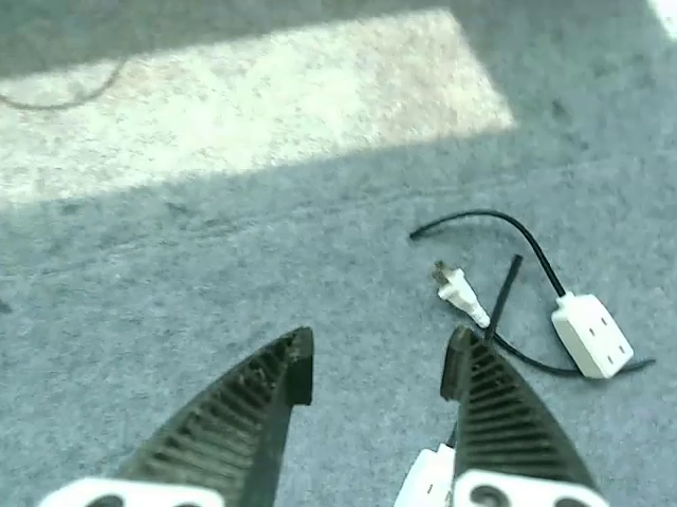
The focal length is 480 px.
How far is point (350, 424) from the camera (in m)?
0.296
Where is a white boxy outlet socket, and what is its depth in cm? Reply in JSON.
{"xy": [591, 334], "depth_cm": 29.9}
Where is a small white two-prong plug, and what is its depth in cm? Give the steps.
Pixel: (457, 290)
Endpoints: (437, 261), (471, 318)
Size in the image = √((471 - 437)² + (318 - 261)²) = 66 px
Real size ≈ 4.3 cm
Depth = focal length × real size / size in the image = 480 × 4.3 / 66 = 31.3 cm
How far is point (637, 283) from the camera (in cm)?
33.0
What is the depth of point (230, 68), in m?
0.301
